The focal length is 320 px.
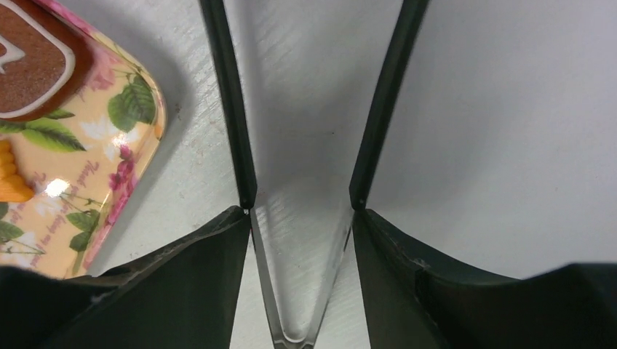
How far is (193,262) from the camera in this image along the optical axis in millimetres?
82

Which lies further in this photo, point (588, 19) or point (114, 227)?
point (114, 227)

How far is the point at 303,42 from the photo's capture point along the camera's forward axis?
0.417 feet

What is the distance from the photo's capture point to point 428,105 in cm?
13.6

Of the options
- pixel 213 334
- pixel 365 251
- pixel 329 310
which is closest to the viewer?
pixel 213 334

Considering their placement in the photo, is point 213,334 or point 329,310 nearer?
point 213,334

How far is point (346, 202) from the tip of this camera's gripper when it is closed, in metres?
0.02

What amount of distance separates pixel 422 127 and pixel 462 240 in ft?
0.22

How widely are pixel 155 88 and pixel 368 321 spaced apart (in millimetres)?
124

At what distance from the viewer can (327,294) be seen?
0.578 feet

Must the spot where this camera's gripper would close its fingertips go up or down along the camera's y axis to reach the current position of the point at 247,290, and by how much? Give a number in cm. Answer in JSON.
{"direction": "down", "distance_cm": 4.7}

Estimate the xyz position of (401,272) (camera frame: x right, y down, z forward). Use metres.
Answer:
(0.024, 0.025, 0.079)

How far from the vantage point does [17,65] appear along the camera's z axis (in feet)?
0.39

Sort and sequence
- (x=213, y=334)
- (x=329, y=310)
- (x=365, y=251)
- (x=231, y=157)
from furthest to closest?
(x=329, y=310), (x=231, y=157), (x=365, y=251), (x=213, y=334)

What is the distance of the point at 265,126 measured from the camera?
0.460 ft

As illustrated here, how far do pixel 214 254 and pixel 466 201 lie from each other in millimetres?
121

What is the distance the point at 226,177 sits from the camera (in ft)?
0.49

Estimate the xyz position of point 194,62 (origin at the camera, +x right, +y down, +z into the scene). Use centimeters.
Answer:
(-4.6, -4.6, 13.0)

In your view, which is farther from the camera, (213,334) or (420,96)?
(420,96)

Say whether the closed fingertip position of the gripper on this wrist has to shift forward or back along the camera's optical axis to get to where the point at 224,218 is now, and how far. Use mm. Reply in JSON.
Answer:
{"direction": "back", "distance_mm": 27}

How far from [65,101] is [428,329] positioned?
15.6cm

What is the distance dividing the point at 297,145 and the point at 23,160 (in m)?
0.12

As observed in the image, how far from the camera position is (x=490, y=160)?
145 mm

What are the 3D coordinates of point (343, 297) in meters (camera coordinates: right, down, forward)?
(0.021, 0.070, 0.177)

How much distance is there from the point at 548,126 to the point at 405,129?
2.51 inches

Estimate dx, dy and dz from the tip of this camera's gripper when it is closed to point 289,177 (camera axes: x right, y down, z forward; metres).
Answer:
(-0.005, -0.016, 0.000)

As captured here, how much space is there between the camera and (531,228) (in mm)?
159
